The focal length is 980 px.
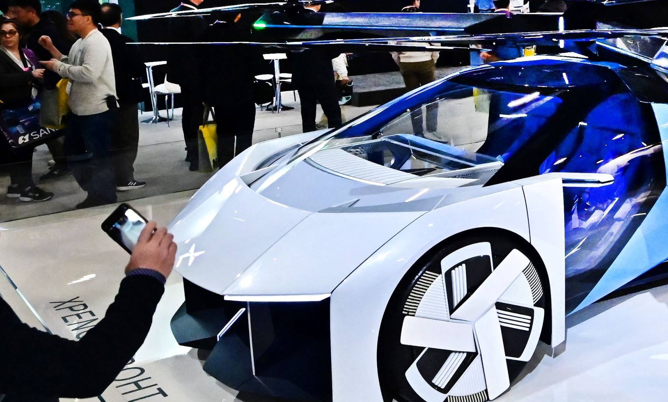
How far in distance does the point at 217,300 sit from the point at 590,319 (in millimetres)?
1706

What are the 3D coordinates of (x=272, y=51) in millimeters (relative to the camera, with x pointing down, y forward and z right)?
(-1227, 8193, -502)

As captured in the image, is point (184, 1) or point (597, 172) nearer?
point (597, 172)

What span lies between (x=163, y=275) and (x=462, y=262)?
5.45 feet

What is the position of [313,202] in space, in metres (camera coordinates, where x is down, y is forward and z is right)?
(0.01, 3.51, -0.07)

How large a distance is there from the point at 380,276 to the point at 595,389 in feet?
3.37

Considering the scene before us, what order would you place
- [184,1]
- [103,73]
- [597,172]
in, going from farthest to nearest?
1. [184,1]
2. [103,73]
3. [597,172]

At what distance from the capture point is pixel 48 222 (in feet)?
21.4

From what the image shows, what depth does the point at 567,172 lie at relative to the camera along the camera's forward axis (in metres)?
3.72

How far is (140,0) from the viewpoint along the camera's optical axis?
39.4ft

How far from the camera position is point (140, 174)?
7109mm

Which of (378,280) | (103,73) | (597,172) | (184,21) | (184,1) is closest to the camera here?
(378,280)

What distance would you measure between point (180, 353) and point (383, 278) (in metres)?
1.26

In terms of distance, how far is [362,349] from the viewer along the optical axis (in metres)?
3.12

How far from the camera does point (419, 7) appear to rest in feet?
46.3

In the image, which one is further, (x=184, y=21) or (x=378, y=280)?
(x=184, y=21)

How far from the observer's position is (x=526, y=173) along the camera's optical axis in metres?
3.60

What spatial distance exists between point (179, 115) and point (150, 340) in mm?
3612

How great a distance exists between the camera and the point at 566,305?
147 inches

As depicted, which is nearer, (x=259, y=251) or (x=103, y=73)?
(x=259, y=251)

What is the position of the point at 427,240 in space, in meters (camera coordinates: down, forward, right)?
(0.13, 3.16, 0.30)

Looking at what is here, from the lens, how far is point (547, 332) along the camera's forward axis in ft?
11.7

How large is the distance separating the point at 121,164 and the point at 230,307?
3777 millimetres
